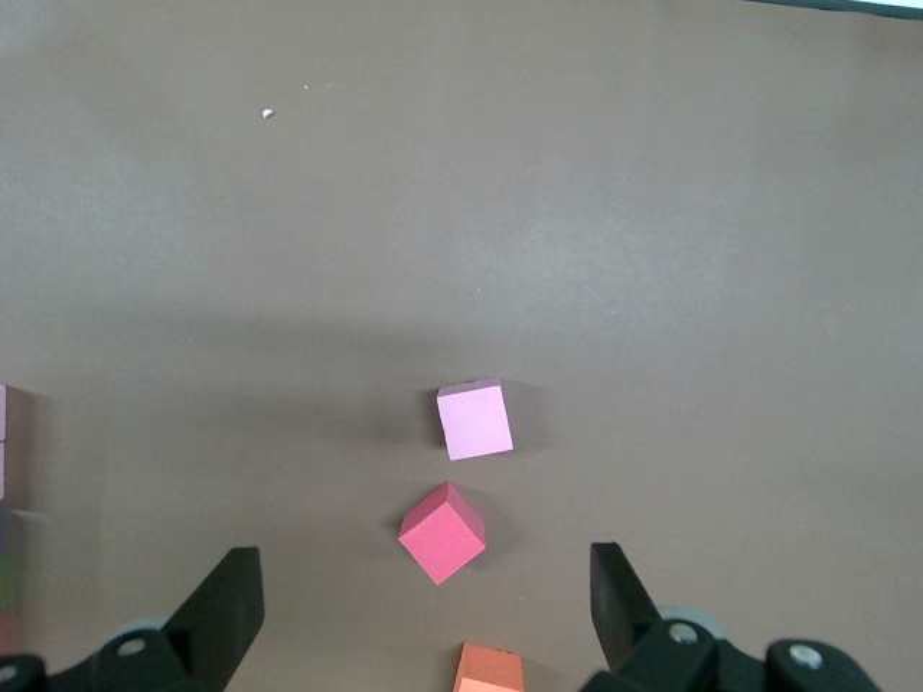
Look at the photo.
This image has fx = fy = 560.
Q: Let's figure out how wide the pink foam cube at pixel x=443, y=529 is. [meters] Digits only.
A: 0.071
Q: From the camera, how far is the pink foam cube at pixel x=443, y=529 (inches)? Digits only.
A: 20.4
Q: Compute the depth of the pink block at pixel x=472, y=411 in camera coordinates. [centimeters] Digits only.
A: 51.0
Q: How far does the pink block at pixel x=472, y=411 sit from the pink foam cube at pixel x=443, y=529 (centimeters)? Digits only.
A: 11.5
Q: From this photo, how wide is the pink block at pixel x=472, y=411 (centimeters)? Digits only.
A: 5.8
